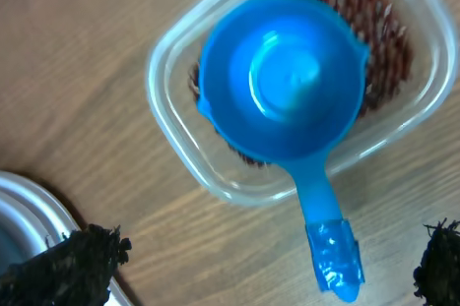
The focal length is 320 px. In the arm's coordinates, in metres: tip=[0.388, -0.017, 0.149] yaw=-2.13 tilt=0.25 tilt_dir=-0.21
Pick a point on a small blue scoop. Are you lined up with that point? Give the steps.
Small blue scoop: at (284, 59)
Going straight down, the gripper lands at: (287, 164)
Offset right in the image ≈ -0.004 m
Offset up in the image ≈ 0.056 m
Image right, in the arm's axes = (cos(yaw), sin(yaw)) = (cos(-2.13), sin(-2.13)) = (-0.531, -0.848)
Image up, in the arm's axes = (-sin(yaw), cos(yaw)) = (0.848, -0.531)
Move = offset right × image right + offset up × image up = -0.004 × (-0.531, -0.848) + 0.056 × (0.848, -0.531) = (0.050, -0.026) m
New position = tip + move = (0.388, -0.017) + (0.050, -0.026) = (0.438, -0.043) m
Length of the move = √(0.050² + (-0.026)²) = 0.056 m
Lined up (within 0.02 m)? 0.056 ≥ 0.02, so no
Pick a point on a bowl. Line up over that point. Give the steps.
Bowl: at (247, 184)
Going straight down, the gripper lands at: (287, 164)
Offset right in the image ≈ -0.024 m
Offset up in the image ≈ -0.018 m
Image right, in the arm's axes = (cos(yaw), sin(yaw)) = (cos(-2.13), sin(-2.13)) = (-0.531, -0.848)
Image up, in the arm's axes = (-sin(yaw), cos(yaw)) = (0.848, -0.531)
Move = offset right × image right + offset up × image up = -0.024 × (-0.531, -0.848) + (-0.018) × (0.848, -0.531) = (-0.003, 0.030) m
New position = tip + move = (0.388, -0.017) + (-0.003, 0.030) = (0.385, 0.013) m
Length of the move = √((-0.003)² + 0.030²) = 0.030 m
Already lined up (within 0.02 m)? 0.030 ≥ 0.02, so no
